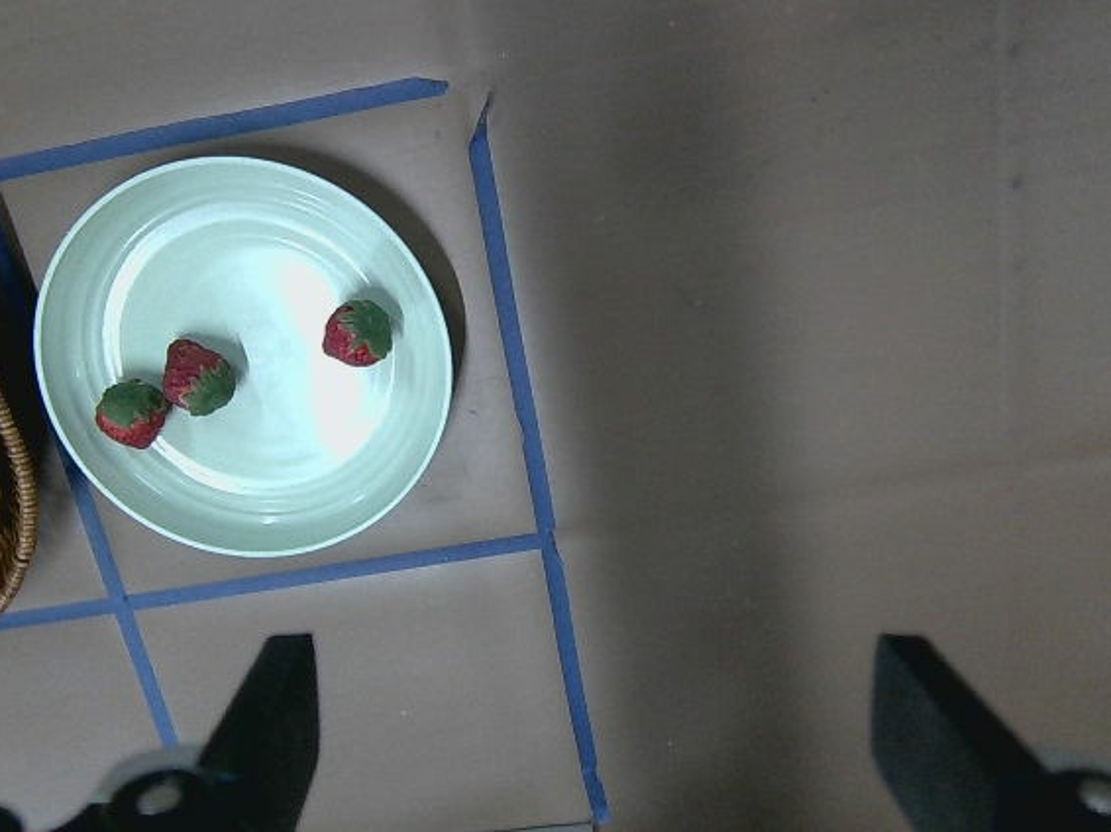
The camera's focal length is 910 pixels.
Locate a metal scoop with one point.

I don't see any metal scoop in this image.

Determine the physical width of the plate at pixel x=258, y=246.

roughly 19.6 centimetres

